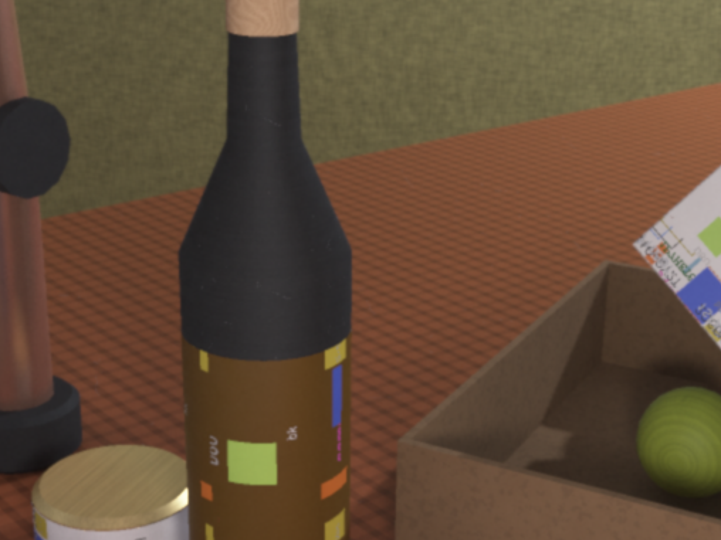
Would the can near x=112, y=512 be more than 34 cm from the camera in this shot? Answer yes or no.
yes
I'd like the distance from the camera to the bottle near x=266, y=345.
59 cm
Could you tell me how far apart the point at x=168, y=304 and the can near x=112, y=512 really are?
36 cm
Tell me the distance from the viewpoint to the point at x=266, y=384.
60 cm
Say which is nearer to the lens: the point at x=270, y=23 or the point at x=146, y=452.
the point at x=270, y=23
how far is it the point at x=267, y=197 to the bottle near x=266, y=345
6 cm
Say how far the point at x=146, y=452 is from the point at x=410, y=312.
33 cm
